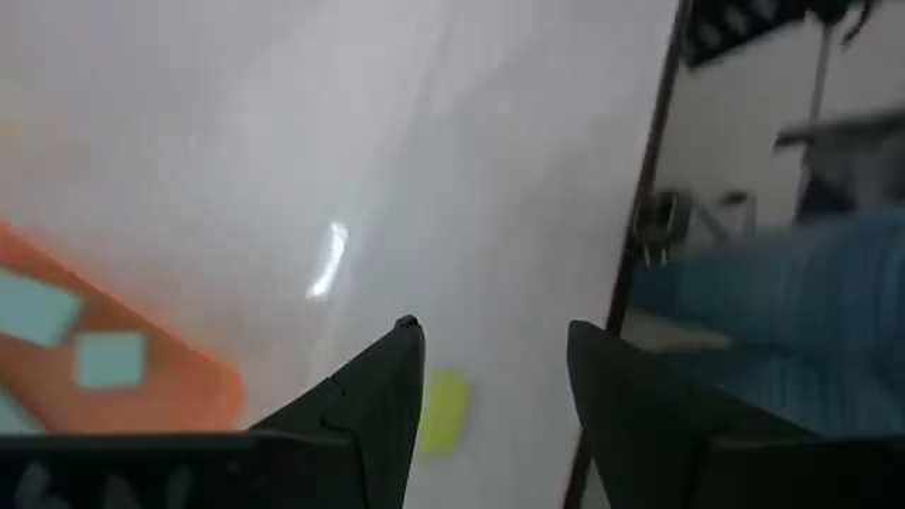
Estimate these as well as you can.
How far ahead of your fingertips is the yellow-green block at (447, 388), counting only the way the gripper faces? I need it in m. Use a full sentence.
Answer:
For the fingertips to be even with the yellow-green block at (447, 388), the arm must advance 0.224 metres.
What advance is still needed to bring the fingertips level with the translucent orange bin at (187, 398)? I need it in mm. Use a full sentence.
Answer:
The translucent orange bin at (187, 398) lies ahead of the gripper tips, along the gripper axis, by 155 millimetres.
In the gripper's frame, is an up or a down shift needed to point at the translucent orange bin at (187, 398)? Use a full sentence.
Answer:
To aim directly at the translucent orange bin at (187, 398), the end effector must shift, in its own frame, down.
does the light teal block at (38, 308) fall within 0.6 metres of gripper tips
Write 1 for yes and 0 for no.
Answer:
1
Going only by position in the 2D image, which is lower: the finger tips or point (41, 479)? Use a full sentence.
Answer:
Point (41, 479) is lower in the 2D image.
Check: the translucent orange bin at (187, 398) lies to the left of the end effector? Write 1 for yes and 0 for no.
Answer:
1
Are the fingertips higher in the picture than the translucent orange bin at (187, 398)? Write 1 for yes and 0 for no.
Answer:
1.
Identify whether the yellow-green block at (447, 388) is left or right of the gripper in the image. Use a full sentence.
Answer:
With the gripper as reference, the yellow-green block at (447, 388) sits to the left.
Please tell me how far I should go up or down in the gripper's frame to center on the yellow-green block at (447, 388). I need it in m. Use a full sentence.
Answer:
The up/down offset of the yellow-green block at (447, 388) from the tool axis, in the gripper frame, is 0.175 metres down.
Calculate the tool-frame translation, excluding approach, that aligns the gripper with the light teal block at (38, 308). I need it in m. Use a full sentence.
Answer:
To line the gripper up with the light teal block at (38, 308) in its own frame, it should move 0.239 metres left and 0.055 metres down.
